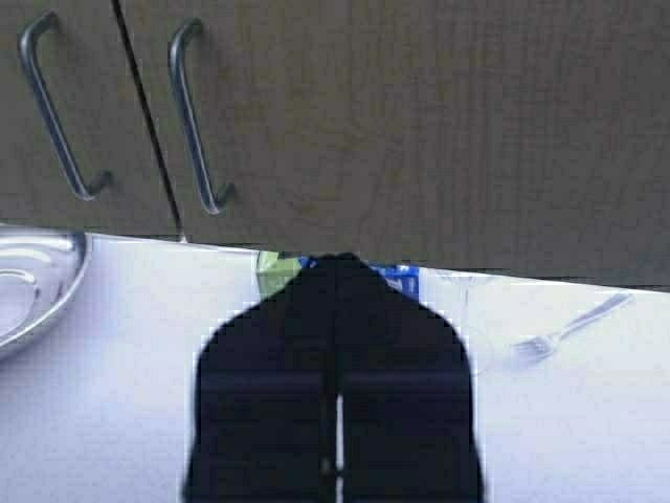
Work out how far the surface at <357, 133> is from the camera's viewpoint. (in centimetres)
32.4 centimetres.
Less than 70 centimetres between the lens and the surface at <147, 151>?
Yes.
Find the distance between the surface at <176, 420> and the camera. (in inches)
25.0 inches.
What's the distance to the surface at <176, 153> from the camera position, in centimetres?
35.6 centimetres.
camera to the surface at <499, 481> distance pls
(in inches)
22.8 inches.
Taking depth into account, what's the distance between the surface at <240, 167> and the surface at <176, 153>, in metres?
0.035 metres.
